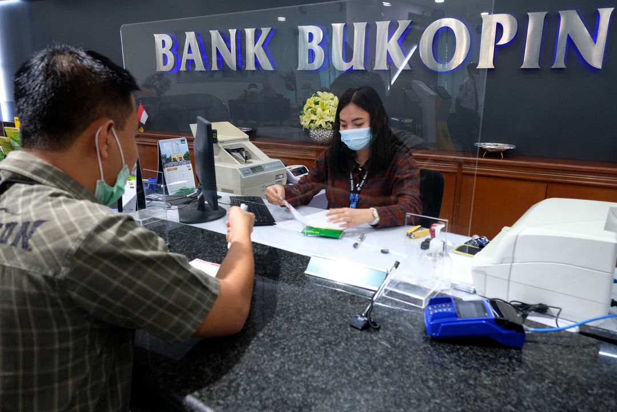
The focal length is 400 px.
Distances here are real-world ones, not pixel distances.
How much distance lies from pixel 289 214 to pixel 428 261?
830 mm

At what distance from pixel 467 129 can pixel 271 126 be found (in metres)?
1.20

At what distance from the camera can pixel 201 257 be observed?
137cm

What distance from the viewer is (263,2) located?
12.5 feet

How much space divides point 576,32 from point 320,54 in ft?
6.78

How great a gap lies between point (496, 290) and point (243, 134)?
1.73m

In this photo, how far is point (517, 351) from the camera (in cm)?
90

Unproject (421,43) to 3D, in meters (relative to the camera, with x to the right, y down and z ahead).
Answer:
(0.46, -0.65, 1.60)

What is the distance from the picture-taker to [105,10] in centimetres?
467

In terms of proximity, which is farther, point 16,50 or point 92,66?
point 16,50

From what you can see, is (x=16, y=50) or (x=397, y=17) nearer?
(x=397, y=17)

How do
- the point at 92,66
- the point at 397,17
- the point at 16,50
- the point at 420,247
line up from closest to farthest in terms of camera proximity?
the point at 92,66 < the point at 420,247 < the point at 397,17 < the point at 16,50

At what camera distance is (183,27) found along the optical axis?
8.16 feet

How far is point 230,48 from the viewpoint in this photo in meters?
2.55

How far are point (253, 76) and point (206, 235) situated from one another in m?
1.20

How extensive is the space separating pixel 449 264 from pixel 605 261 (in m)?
0.39

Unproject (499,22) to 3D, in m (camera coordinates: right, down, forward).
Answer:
(1.43, -1.37, 2.97)

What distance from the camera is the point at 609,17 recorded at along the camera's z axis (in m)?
2.68

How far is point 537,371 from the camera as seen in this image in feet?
2.74

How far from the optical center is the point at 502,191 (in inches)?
112

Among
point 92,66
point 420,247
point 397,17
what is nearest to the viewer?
point 92,66

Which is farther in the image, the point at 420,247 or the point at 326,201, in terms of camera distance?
the point at 326,201

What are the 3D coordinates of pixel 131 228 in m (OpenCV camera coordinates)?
(-0.34, 0.04, 0.76)
